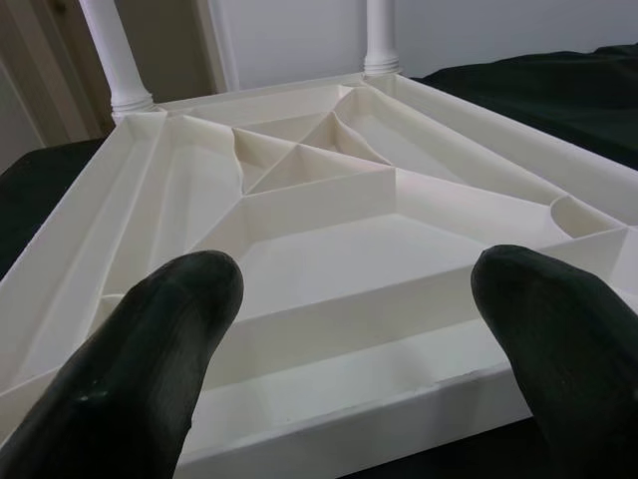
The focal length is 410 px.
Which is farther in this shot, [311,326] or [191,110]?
[191,110]

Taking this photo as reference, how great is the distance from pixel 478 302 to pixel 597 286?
3.3 centimetres

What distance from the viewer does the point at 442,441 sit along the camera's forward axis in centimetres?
13.7

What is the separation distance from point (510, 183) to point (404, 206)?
0.066 meters

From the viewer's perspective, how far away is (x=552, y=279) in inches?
2.96

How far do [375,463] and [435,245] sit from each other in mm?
132

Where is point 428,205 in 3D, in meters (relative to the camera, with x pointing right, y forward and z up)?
(0.066, 0.254, 0.021)

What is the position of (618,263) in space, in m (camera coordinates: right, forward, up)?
(0.127, 0.173, -0.011)

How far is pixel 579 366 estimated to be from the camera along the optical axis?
0.068m

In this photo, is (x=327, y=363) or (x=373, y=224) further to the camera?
(x=373, y=224)

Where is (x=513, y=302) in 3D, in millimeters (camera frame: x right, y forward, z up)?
(41, 86, -14)

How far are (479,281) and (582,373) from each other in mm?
35

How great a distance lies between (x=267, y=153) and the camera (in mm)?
342

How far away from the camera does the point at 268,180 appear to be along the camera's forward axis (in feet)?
0.937

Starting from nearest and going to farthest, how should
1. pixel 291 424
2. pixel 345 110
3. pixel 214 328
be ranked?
pixel 214 328, pixel 291 424, pixel 345 110

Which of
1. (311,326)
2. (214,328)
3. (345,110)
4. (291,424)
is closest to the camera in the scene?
(214,328)

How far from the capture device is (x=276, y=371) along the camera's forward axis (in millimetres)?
171

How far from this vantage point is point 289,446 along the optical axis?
0.113 meters

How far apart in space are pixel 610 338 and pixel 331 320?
0.355 feet

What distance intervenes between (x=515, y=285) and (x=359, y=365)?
9.9 cm

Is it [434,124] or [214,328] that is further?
[434,124]

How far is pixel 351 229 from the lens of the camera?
0.860 feet

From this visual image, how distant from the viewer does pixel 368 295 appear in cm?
16.0
